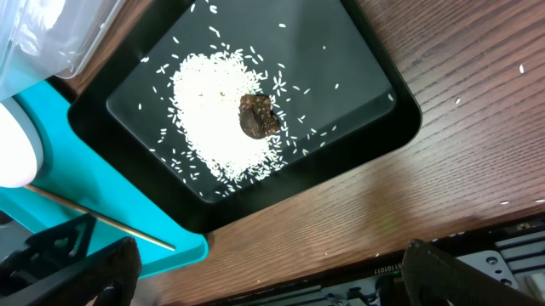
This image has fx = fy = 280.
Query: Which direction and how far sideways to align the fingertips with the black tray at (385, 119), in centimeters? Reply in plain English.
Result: For the fingers to line up with the black tray at (385, 119), the hand should shift 9.8 centimetres to the right.
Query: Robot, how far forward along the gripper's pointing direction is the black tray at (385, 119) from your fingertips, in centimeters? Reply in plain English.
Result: Along the tool axis, the black tray at (385, 119) sits beyond the tool tip by 15.5 centimetres.
